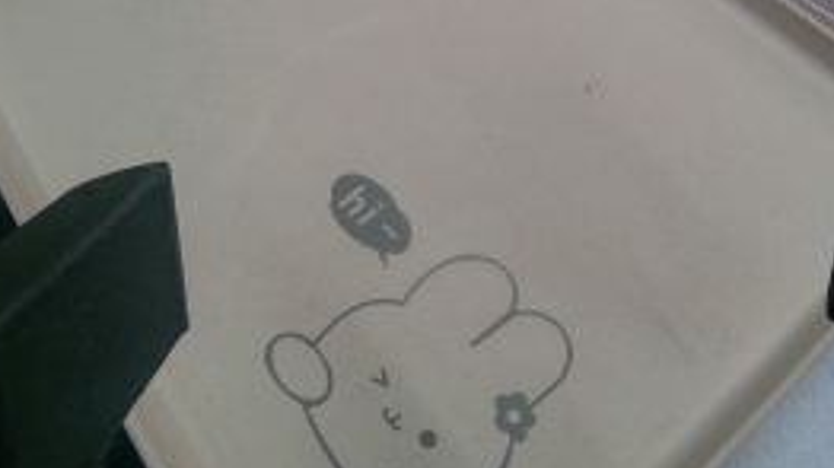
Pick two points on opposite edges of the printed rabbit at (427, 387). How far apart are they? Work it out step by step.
Real span ~ 7.1 cm
Edge pixels: (326, 454), (545, 312)
Span in pixels = sqrt((545 - 326)**2 + (454 - 312)**2) = 261 px
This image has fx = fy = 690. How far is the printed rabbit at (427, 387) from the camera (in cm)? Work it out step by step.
Depth = focal length * real span / span in pixels = 690 * 7.1 / 261 = 18.8 cm
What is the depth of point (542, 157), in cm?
23.3
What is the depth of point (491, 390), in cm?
18.8
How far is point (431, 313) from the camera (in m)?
0.199
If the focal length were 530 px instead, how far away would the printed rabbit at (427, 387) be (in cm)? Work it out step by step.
Depth = focal length * real span / span in pixels = 530 * 7.1 / 261 = 14.4 cm
